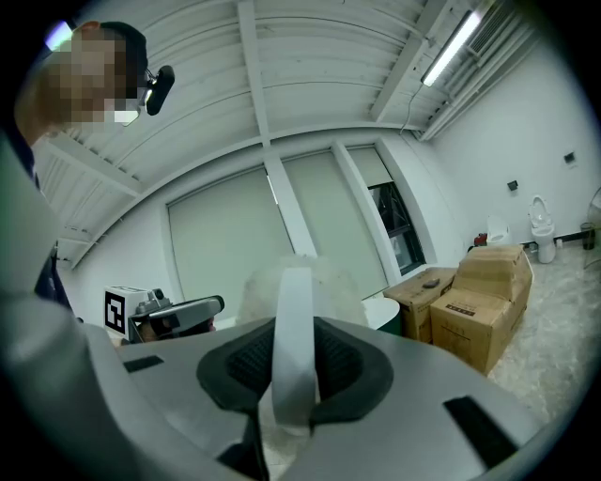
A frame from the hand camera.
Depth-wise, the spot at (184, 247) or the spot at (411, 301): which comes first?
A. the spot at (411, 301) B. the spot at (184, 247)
A.
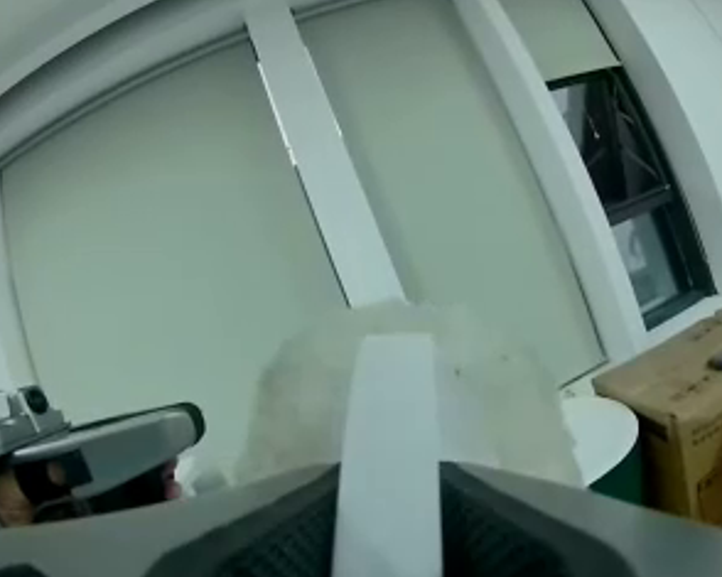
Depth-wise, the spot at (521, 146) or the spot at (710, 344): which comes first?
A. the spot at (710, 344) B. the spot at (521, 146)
A.
